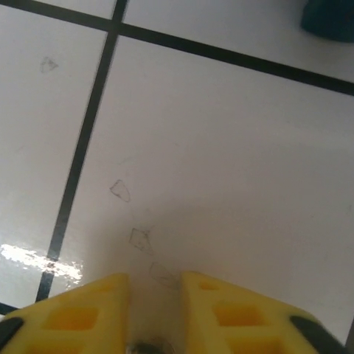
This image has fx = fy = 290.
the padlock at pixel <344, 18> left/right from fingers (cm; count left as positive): -5
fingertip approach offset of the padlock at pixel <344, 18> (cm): 2
